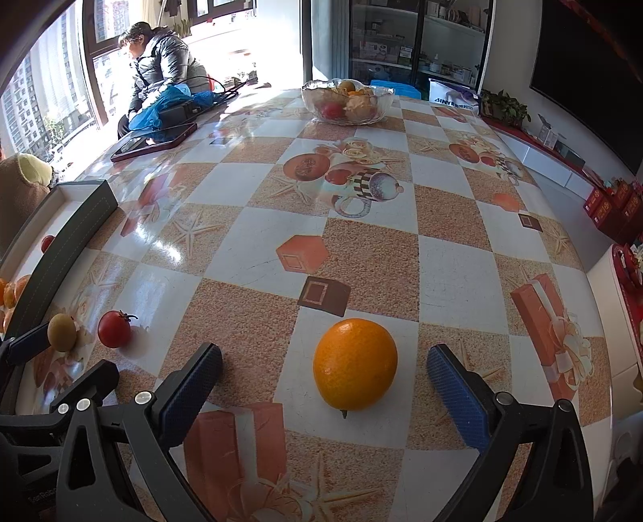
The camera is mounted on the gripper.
Q1. depth of point [503, 292] relative to the orange near [355, 364], how much more
a. 5 centimetres
b. 2 centimetres
c. 8 centimetres
d. 15 centimetres
A1. a

Q2. Out of point [377, 439] and point [486, 252], which is closer in?
a. point [377, 439]
b. point [486, 252]
A2. a

Q3. Tell me how far into the scene point [284, 175] sits, measured from the camera.
a. 13 centimetres
b. 30 centimetres
c. 20 centimetres
d. 45 centimetres
A3. c

Q4. Is the gap between the camera and point [220, 412] smaller than 20 centimetres?
a. No
b. Yes
A4. b

Q5. Give me the difference in range between point [437, 153] and point [318, 289], the first being farther.
a. 10 centimetres
b. 20 centimetres
A5. a

Q6. Calculate the distance from point [220, 412] to the orange near [355, 364].
a. 7 centimetres
b. 4 centimetres
A6. a

